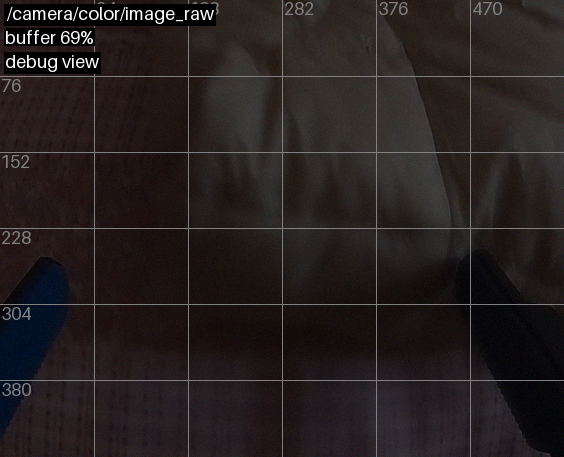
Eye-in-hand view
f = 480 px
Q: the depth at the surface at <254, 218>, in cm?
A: 10.4cm.
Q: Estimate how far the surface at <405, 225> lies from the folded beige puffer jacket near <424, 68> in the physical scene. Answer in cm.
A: 4.4cm.
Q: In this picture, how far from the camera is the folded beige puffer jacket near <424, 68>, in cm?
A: 11.9cm.
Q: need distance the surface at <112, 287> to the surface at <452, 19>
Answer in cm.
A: 14.9cm.
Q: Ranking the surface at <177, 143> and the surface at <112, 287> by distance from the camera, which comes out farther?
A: The surface at <112, 287>.
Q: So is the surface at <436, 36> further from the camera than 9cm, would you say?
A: Yes.
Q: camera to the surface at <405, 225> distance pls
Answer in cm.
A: 10.9cm.
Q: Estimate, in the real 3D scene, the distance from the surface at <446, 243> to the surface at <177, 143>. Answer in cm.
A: 6.7cm.
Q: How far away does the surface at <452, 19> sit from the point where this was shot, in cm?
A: 12.7cm.
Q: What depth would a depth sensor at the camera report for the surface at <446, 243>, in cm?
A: 11.2cm.
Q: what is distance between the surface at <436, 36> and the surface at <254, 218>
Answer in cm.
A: 7.5cm.
